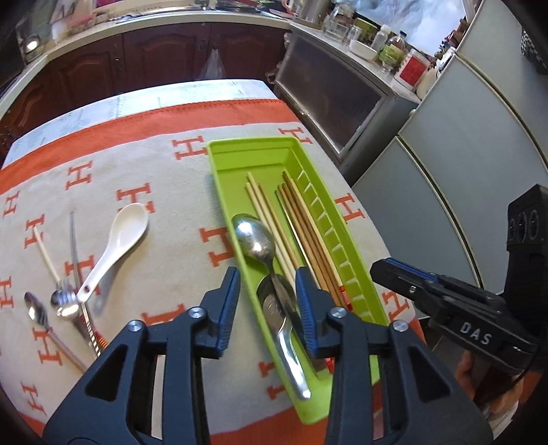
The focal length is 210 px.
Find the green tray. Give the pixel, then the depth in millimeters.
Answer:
(260, 154), 263 millimeters

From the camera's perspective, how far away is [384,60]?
54.1cm

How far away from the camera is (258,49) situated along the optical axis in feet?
2.48

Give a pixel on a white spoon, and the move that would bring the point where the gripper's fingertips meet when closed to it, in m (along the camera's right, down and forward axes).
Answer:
(116,243), offset (-0.160, -0.004, 0.050)

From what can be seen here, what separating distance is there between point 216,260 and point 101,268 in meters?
0.12

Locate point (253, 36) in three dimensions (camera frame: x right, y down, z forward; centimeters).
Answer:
(-6.6, -79.5, 68.5)

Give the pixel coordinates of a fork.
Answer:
(63, 301)

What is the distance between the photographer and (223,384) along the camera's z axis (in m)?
0.14

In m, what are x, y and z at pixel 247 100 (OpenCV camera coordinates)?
(-0.041, -0.219, 0.361)

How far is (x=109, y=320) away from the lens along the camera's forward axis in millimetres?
142

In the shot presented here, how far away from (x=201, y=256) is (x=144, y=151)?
17.5 centimetres

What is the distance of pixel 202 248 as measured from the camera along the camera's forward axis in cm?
20.8

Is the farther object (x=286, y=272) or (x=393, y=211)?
(x=393, y=211)

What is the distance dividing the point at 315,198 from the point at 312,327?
190 mm

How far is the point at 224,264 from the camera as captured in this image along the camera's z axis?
0.21m

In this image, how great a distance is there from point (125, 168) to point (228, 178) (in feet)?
0.47

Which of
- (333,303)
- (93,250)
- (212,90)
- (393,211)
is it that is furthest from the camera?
(393,211)

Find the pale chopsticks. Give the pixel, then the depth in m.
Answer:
(271, 219), 0.235 m

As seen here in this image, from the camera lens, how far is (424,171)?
45.6 centimetres

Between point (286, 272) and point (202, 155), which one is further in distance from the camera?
point (202, 155)

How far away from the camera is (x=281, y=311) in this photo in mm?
185
